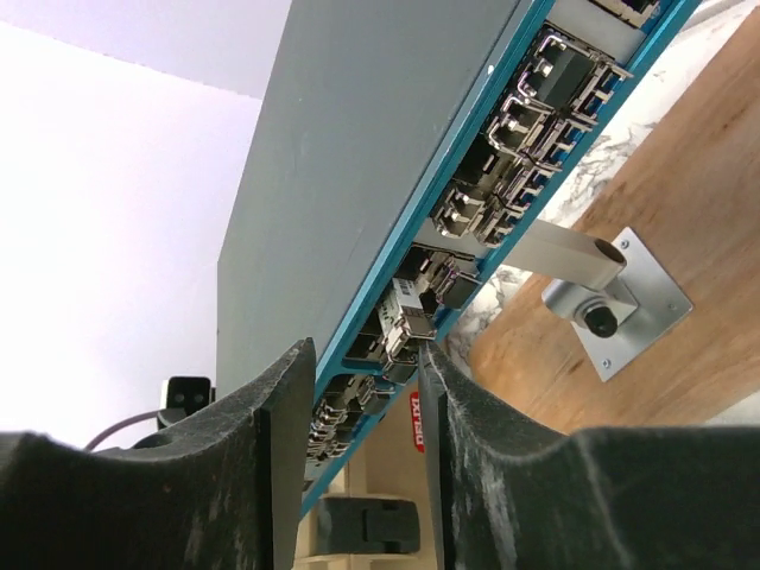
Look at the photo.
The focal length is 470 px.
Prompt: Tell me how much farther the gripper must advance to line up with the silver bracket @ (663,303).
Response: roughly 14.3 cm

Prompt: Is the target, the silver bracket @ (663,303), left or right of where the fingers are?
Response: right

